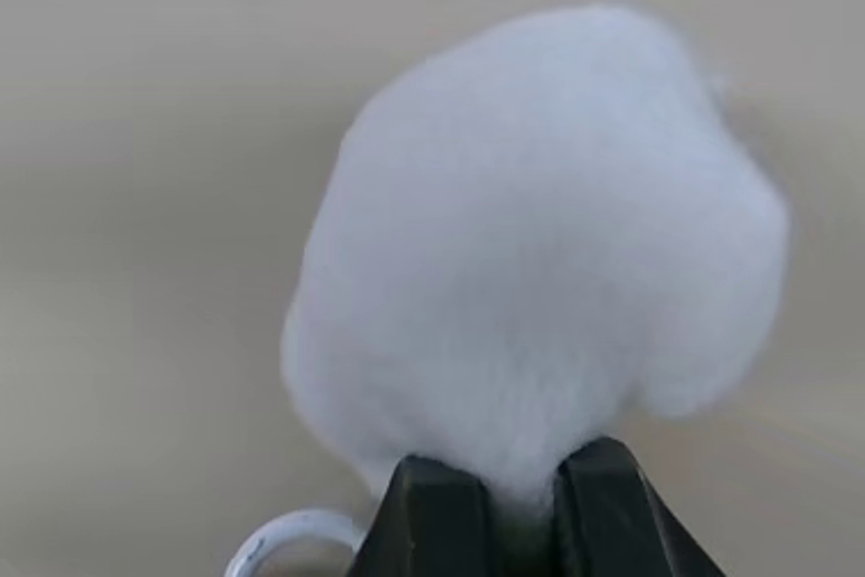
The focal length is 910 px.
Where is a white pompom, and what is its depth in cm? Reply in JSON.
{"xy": [545, 250], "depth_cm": 8.0}
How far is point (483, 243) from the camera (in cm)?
8.1
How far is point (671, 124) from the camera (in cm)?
8.4
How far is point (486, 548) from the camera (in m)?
0.069
